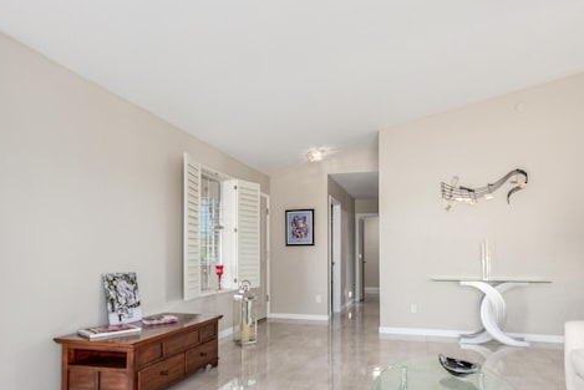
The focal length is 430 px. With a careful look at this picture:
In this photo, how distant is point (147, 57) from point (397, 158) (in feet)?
11.5

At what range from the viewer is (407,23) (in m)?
3.25

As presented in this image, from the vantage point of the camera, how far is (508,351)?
442 centimetres

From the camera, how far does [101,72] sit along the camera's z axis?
329 centimetres

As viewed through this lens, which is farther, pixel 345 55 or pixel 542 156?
pixel 542 156

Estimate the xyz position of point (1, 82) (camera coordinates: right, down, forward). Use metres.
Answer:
(-1.78, -0.68, 2.74)

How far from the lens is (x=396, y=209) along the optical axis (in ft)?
18.3

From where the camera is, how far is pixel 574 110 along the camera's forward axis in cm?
499

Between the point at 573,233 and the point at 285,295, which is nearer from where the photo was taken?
the point at 573,233

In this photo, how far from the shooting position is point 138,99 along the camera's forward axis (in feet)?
12.4

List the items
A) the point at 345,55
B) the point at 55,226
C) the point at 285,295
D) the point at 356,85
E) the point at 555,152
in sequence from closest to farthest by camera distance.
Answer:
1. the point at 55,226
2. the point at 345,55
3. the point at 356,85
4. the point at 555,152
5. the point at 285,295

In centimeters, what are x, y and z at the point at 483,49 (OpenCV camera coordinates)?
(176, -132, 392)

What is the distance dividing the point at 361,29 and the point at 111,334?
284cm

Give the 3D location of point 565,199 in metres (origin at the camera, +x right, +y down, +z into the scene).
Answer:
(3.25, 0.06, 4.94)

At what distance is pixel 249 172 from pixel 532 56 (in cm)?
376

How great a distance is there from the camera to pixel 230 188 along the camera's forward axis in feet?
17.3

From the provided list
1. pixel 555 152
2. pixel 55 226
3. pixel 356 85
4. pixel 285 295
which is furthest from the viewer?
pixel 285 295

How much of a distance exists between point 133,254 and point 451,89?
3.73 meters

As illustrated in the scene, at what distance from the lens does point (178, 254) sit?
440 cm

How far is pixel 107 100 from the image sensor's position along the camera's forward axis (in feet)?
11.7

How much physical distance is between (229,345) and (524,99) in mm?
4593

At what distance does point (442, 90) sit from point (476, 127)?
93 cm

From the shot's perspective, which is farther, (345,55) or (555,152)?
(555,152)
